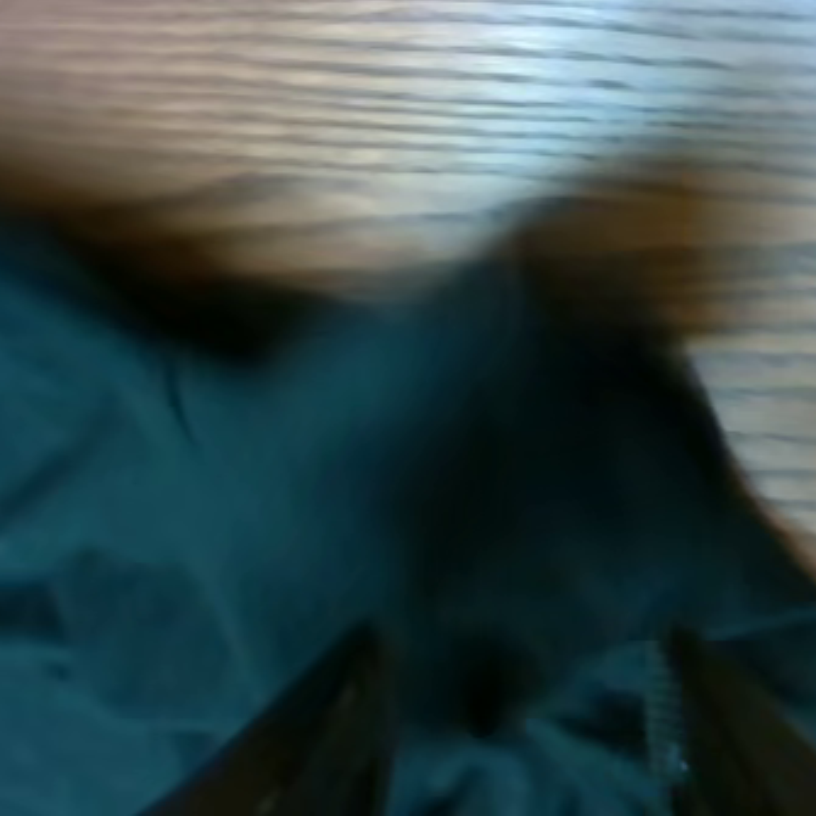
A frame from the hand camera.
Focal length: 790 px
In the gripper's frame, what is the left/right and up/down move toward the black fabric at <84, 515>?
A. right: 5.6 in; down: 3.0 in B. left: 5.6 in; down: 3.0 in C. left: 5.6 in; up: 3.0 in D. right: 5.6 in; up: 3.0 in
B

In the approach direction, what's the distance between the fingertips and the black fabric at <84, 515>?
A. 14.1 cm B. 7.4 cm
A

